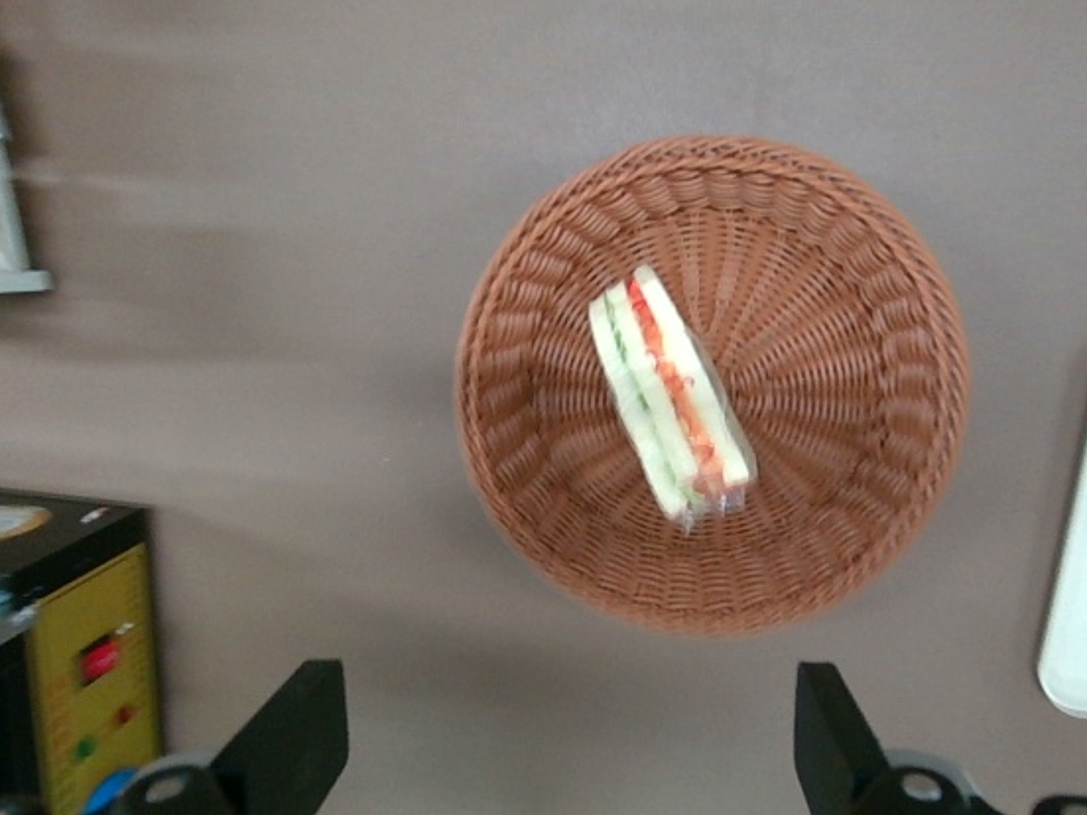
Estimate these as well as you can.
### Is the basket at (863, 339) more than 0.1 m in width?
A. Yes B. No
A

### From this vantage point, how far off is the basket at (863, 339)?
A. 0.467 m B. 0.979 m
A

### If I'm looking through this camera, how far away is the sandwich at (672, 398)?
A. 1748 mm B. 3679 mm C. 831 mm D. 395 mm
D

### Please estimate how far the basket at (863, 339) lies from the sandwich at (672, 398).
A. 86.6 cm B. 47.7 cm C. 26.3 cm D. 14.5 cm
D

